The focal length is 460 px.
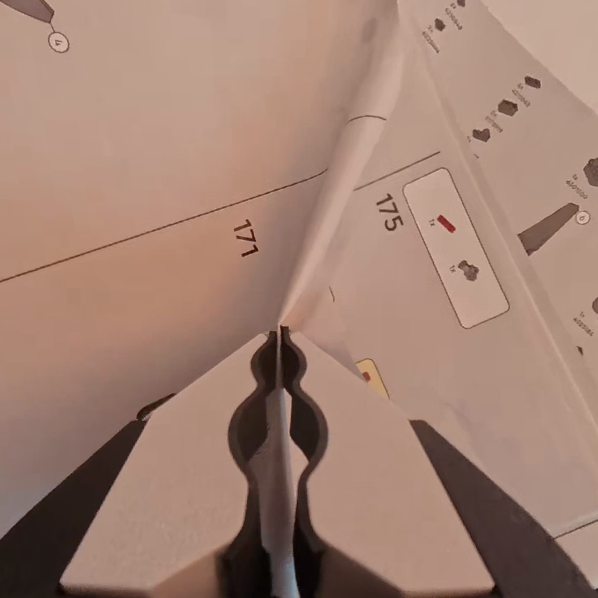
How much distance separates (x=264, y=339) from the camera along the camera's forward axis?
0.12 m

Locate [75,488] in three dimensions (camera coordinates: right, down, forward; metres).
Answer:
(-0.039, 0.033, 0.072)

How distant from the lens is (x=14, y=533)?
0.06m

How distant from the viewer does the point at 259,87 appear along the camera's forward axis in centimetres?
16.3

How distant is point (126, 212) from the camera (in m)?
0.15

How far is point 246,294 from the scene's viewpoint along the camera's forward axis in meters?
0.16

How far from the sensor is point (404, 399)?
0.508 ft

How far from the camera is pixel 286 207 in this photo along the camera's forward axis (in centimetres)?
16.1

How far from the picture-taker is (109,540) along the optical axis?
63 mm

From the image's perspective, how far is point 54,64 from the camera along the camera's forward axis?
153mm
